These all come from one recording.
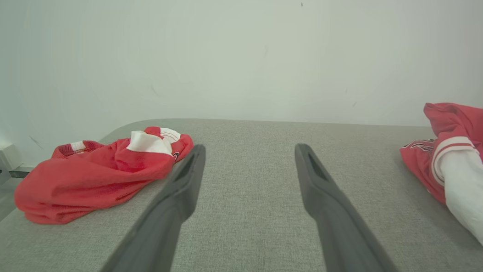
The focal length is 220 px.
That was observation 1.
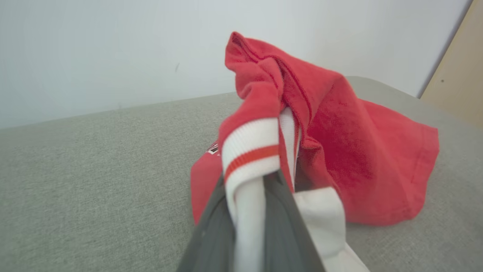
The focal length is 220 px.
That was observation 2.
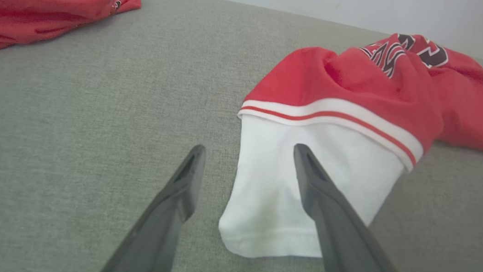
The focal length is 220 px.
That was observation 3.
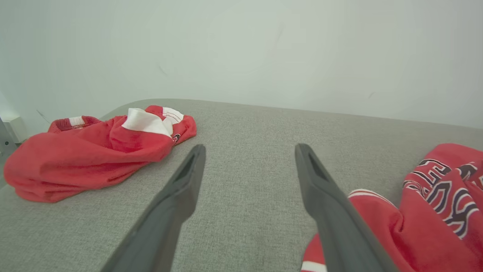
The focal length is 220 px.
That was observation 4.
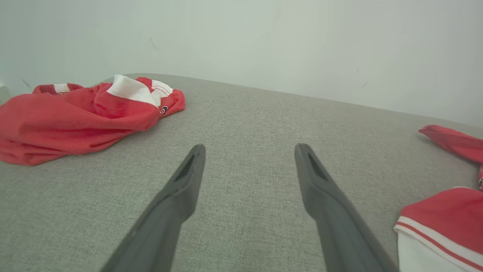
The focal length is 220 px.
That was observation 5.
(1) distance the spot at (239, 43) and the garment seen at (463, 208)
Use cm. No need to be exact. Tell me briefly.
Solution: Best guess: 55 cm.
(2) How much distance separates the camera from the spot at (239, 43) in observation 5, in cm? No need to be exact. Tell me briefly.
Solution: Around 59 cm.
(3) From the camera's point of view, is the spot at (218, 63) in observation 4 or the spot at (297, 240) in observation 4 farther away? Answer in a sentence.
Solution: It would be the spot at (218, 63) in observation 4.
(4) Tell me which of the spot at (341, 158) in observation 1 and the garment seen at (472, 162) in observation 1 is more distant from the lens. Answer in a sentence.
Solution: That's the spot at (341, 158) in observation 1.
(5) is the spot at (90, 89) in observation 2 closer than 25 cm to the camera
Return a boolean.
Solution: false
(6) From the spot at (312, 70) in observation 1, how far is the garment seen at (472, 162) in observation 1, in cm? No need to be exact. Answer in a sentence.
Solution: I'd say 46 cm.
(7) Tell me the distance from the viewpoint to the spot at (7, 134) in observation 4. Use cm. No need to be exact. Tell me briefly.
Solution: Somewhere near 71 cm.
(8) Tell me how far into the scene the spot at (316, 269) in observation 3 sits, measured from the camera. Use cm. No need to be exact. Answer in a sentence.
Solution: I'd say 13 cm.
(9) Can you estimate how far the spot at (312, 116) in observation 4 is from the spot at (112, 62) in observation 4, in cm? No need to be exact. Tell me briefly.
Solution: approx 58 cm
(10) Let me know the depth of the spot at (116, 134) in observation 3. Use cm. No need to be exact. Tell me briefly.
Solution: Roughly 17 cm from the viewpoint.
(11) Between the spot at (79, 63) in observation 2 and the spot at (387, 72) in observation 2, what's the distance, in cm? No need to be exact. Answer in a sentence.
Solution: I get 100 cm.
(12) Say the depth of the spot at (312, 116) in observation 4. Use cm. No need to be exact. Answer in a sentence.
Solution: Its depth is about 43 cm.
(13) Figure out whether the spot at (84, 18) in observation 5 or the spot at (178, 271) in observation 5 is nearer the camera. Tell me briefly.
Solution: Going with the spot at (178, 271) in observation 5.
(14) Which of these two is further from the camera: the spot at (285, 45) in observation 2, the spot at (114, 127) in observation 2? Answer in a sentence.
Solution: That's the spot at (285, 45) in observation 2.
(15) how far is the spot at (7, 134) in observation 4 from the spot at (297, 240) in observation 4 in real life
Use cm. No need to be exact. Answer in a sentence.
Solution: I'd say 97 cm.
